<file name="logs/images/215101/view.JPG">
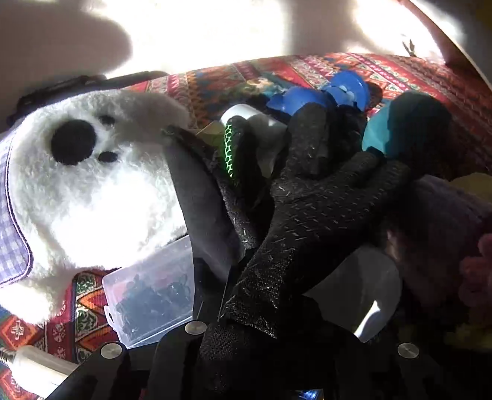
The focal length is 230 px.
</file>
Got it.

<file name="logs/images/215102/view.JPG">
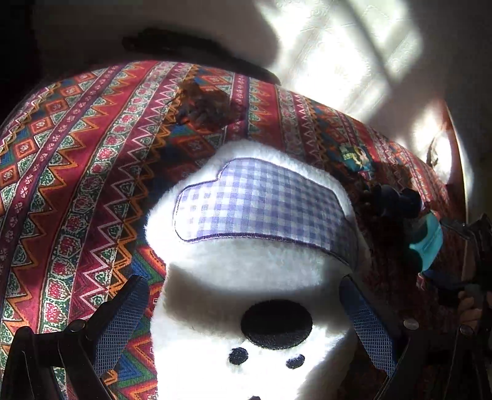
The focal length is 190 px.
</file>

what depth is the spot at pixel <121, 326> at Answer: 0.061 m.
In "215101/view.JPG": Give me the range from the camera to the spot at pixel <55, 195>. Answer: 0.087 m.
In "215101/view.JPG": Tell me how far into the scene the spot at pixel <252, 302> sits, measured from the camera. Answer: 0.081 m.
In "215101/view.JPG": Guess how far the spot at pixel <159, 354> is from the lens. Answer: 0.066 m.
